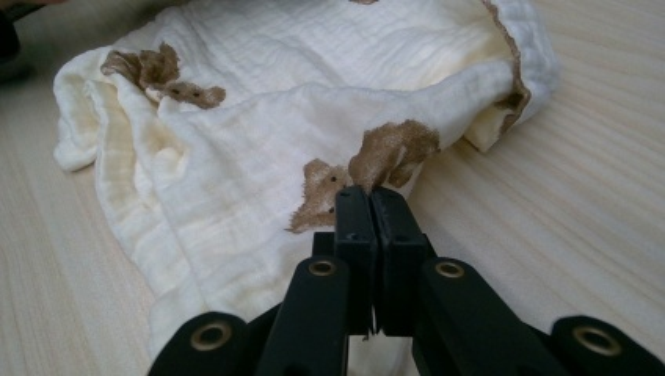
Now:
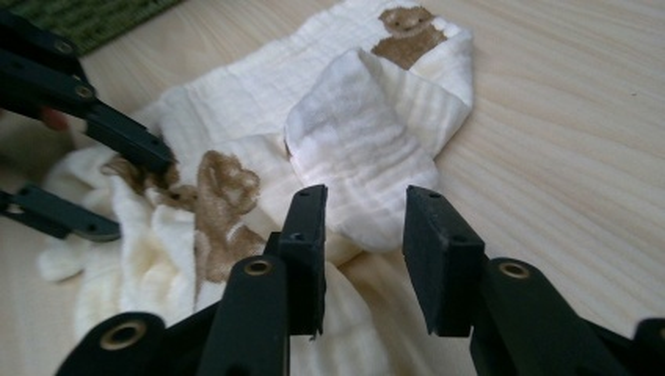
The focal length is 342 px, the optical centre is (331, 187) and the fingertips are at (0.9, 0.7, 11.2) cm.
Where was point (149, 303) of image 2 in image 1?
[161, 173]
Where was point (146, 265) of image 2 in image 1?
[157, 147]
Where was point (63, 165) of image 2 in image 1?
[69, 67]
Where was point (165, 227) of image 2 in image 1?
[171, 114]
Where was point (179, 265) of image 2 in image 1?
[186, 143]
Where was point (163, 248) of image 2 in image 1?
[172, 129]
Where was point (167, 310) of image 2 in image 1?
[176, 178]
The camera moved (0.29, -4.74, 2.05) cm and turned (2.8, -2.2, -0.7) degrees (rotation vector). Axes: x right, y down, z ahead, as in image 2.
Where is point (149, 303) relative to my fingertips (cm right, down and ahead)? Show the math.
In image 1: (161, 173)
Lens distortion: small
Corrected for the turn = (161, 173) rotated by (-2.8, 2.2, 0.7) degrees = (177, 188)
Disparity in y = 188 - 303 = -115 px
Pixels from centre = 188 - 187 = 1 px
Depth = (focal length · move down - pixels from centre · move ahead) / disparity = (342 · (-4.74) - 1 · 2.05) / (-115) = (-1621.08 - 2.05) / (-115) = -1623.13 / (-115) = 14.1 cm
Right of the camera = (x - centre x) · depth / focal length = (149 - 331) · 14.1 / 342 = -7.5 cm
Down from the camera = (y - centre y) · depth / focal length = (303 - 187) · 14.1 / 342 = 4.8 cm
From the fingertips = (right, down, depth) - fingertips = (-7.5, 4.8, 14.1) - (0.9, 0.7, 11.2) = (-8.4, 4.1, 2.9) cm
Between the fingers? no
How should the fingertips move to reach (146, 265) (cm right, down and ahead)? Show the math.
In image 1: (157, 147)
Lens distortion: small
Corrected for the turn = (157, 147) rotated by (-2.8, 2.2, 0.7) degrees = (174, 162)
Disparity in y = 162 - 265 = -103 px
Pixels from centre = 162 - 187 = -25 px
Depth = (focal length · move down - pixels from centre · move ahead) / disparity = (342 · (-4.74) - (-25) · 2.05) / (-103) = (-1621.08 - (-51.25)) / (-103) = -1569.83 / (-103) = 15.2 cm
Right of the camera = (x - centre x) · depth / focal length = (146 - 331) · 15.2 / 342 = -8.2 cm
Down from the camera = (y - centre y) · depth / focal length = (265 - 187) · 15.2 / 342 = 3.5 cm
From the fingertips = (right, down, depth) - fingertips = (-8.2, 3.5, 15.2) - (0.9, 0.7, 11.2) = (-9.1, 2.8, 4.0) cm
Between the fingers? no
